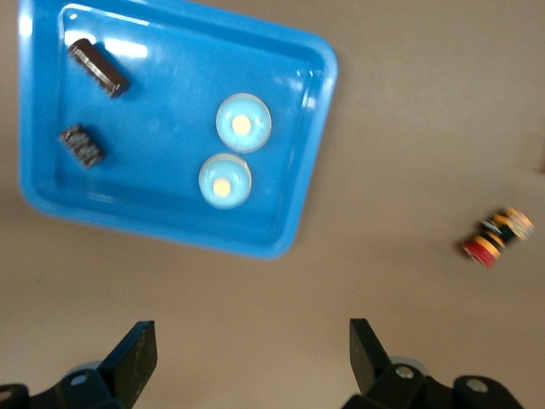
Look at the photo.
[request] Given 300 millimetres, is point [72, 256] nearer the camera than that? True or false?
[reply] False
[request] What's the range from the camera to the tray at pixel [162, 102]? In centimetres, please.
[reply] Roughly 39 centimetres from the viewpoint.
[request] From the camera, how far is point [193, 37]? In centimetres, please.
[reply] The depth is 37 centimetres.
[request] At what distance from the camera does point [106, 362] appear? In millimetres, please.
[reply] 115 millimetres.
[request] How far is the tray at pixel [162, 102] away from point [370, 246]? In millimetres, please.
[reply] Somewhere around 322 millimetres.
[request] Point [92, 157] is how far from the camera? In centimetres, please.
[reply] The camera is 38 centimetres from point [92, 157].
